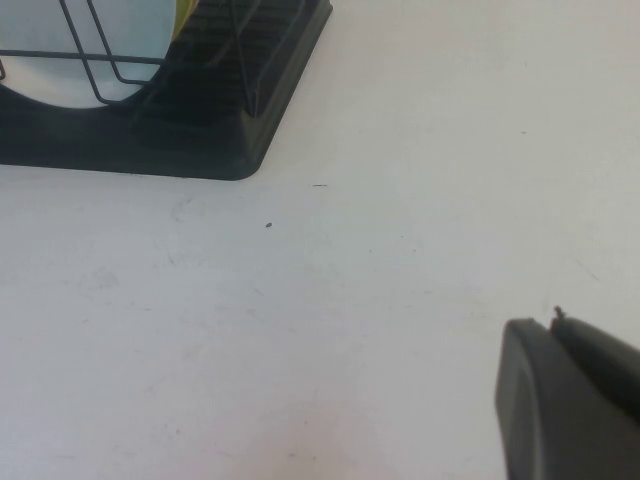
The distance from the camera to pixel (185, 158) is 0.39 m.
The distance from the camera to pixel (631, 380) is 0.09 m.
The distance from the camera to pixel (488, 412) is 0.25 m.
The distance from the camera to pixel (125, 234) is 0.36 m.
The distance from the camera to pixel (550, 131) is 0.41 m.
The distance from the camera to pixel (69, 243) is 0.36 m.
